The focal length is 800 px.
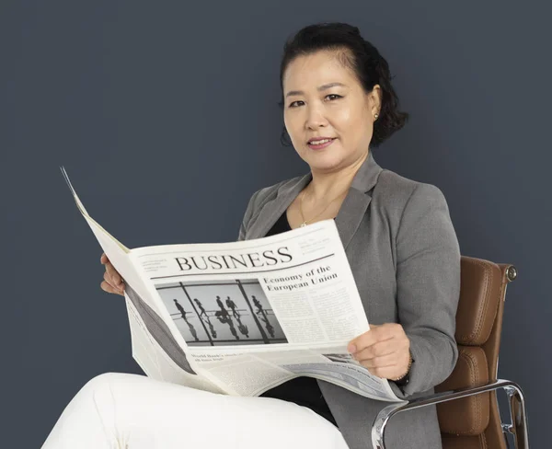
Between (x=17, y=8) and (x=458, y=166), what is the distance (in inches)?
65.1

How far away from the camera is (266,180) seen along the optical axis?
103 inches

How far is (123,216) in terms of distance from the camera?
2.74 metres

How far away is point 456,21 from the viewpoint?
221cm

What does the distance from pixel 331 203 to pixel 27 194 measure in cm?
129

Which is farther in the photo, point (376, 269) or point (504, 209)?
point (504, 209)

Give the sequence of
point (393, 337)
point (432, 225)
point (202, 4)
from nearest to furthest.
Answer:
point (393, 337), point (432, 225), point (202, 4)

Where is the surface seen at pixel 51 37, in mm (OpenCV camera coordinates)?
(-781, -652, 2775)

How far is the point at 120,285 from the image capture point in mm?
1726

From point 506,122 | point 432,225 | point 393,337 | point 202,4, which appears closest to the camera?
point 393,337

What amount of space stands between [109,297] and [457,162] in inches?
51.8

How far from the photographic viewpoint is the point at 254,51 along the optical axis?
2.58m

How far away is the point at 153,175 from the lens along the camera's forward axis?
2.72 metres

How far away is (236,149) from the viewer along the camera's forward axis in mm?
2623

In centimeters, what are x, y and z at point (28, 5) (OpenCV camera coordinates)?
(-87, -77, 280)

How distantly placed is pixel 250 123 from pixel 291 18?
358mm

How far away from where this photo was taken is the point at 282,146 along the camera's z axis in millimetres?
2566

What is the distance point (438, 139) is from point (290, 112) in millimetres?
501

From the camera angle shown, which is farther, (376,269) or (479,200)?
(479,200)

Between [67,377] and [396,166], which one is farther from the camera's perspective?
[67,377]

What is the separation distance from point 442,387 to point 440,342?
290mm

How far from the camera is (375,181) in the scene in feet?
6.21

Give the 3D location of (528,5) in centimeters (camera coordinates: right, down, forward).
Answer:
(66, -57, 208)
